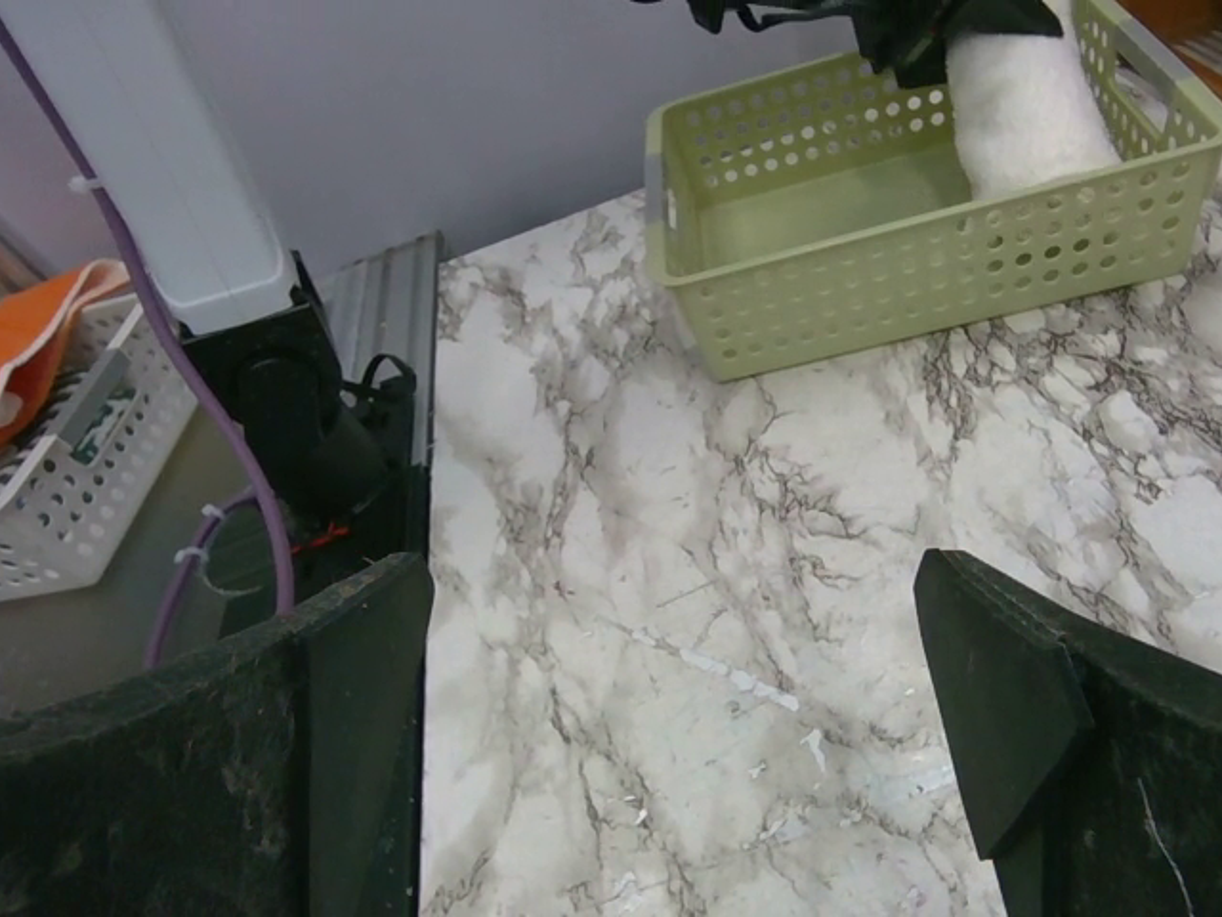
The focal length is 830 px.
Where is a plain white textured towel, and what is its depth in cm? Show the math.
Pixel: (1030, 128)
Edge pixels: (954, 120), (1088, 80)
Size in the image = √((1088 − 954)² + (120 − 80)²) = 140 px
Physical size ≈ 7.4 cm
Distance from the camera = focal length × physical size ÷ size in the image = 830 × 7.4 ÷ 140 = 43.9 cm
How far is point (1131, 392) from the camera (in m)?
0.406
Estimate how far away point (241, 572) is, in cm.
49.5
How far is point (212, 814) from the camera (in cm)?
8.2
